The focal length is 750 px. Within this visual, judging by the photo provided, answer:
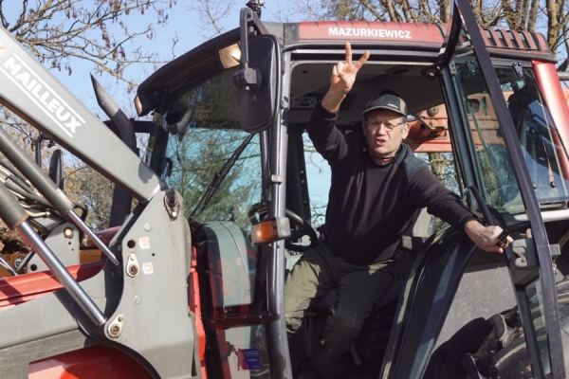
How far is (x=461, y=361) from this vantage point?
3029 mm

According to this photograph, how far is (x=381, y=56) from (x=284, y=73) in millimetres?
464

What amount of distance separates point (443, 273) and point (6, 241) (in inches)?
250

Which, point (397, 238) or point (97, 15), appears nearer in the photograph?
point (397, 238)

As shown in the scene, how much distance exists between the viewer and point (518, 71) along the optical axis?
3225mm

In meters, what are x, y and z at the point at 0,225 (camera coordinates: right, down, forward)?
(-3.06, 0.39, 8.02)

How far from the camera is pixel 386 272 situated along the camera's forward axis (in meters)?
3.51

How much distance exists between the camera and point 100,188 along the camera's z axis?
9.02 meters

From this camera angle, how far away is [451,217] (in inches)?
120

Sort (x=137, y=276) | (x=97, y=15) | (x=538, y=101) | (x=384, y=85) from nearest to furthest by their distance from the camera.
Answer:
(x=137, y=276), (x=538, y=101), (x=384, y=85), (x=97, y=15)

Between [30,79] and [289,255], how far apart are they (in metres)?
1.67

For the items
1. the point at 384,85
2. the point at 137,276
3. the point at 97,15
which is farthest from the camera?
the point at 97,15

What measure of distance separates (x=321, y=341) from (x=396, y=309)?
46 cm

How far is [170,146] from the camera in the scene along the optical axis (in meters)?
3.71

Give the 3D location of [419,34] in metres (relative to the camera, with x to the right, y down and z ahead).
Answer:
(0.58, -0.66, 3.19)

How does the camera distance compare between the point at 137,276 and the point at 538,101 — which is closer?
the point at 137,276

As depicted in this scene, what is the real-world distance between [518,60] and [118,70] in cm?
746

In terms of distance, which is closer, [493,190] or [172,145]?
[493,190]

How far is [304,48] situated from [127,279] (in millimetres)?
1158

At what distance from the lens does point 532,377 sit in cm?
267

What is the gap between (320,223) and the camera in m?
4.20

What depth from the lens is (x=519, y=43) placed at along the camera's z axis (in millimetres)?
3258

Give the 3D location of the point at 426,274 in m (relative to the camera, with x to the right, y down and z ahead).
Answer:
(0.59, 0.35, 3.11)
